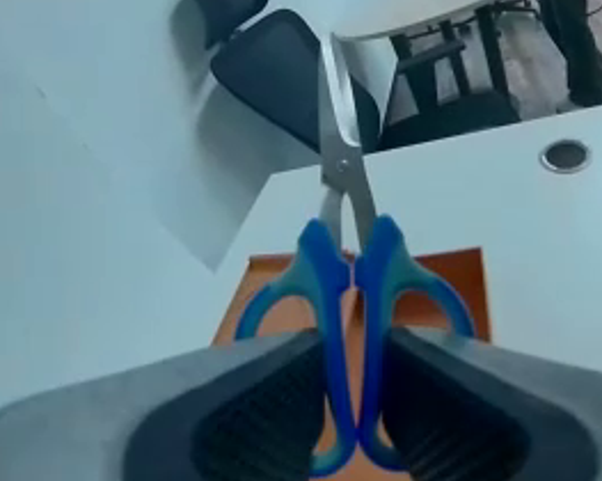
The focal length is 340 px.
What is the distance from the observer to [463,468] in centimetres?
7.2

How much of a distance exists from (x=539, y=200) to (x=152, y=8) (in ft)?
2.803

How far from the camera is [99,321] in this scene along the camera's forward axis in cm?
41.4

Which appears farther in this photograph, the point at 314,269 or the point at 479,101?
the point at 479,101

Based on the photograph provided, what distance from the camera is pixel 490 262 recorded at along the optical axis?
32.8 cm

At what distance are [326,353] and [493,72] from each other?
5.449 feet

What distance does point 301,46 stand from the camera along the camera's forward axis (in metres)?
0.951

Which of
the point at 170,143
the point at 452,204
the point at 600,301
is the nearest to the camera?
the point at 600,301

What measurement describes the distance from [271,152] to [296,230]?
0.548m

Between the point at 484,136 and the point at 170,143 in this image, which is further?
the point at 170,143

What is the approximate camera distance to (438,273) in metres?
0.318

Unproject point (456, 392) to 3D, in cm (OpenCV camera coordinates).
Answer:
(3.3, 3.5, 7.1)

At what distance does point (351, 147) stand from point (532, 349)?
0.260m

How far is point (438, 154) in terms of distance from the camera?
46.9 cm

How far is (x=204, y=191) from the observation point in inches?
31.53

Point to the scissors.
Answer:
[355,273]

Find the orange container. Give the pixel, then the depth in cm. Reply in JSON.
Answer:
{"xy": [452, 269], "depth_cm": 30.8}

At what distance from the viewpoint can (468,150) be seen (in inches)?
17.38

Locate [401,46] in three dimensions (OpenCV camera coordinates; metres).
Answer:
(0.427, -0.835, 1.301)
